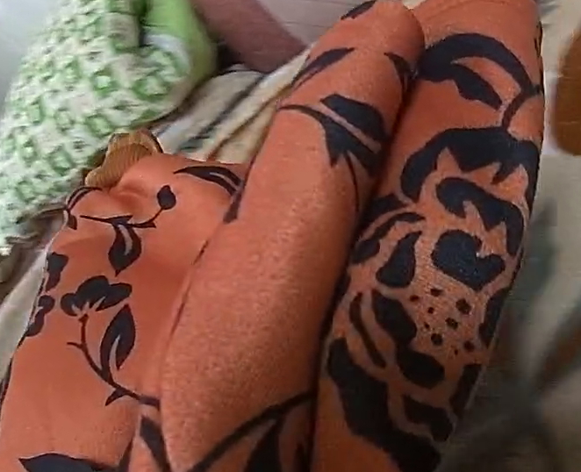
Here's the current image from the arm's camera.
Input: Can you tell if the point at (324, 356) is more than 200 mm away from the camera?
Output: no
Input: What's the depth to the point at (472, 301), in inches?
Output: about 3.6 in
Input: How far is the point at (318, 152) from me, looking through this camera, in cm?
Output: about 9.7 cm
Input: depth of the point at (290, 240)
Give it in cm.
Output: about 8.9 cm
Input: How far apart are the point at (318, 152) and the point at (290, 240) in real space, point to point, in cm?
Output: about 1.9 cm
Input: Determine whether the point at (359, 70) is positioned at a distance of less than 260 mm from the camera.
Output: yes
